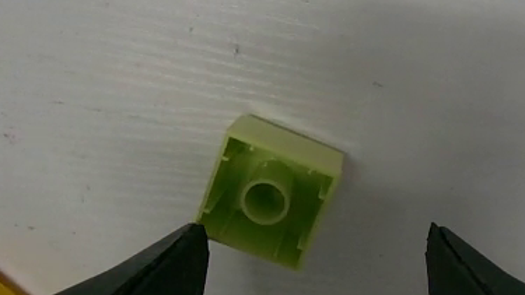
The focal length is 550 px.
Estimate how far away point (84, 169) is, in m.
0.17
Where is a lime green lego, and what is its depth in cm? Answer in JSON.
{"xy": [272, 188], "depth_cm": 15.0}
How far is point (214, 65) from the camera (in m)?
0.16
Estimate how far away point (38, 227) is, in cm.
17.7
